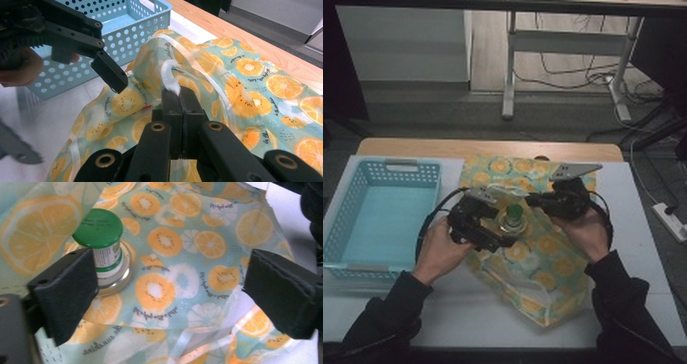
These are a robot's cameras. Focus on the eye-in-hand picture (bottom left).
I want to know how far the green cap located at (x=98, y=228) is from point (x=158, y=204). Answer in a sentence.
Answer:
Measured in 3D, the distance from the green cap located at (x=98, y=228) to point (x=158, y=204) is 6.0 in.
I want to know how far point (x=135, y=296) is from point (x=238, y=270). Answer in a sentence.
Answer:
Measured in 3D, the distance from point (x=135, y=296) to point (x=238, y=270) is 5.5 in.
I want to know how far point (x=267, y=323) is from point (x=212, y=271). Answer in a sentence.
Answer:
Measured in 3D, the distance from point (x=267, y=323) to point (x=212, y=271) is 3.5 in.
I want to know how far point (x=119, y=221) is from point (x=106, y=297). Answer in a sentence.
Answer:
Measured in 3D, the distance from point (x=119, y=221) to point (x=106, y=297) is 3.4 in.
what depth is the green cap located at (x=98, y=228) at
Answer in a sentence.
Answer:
The z-distance from the camera to the green cap located at (x=98, y=228) is 5.4 in.
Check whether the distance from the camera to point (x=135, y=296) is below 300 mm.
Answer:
Yep
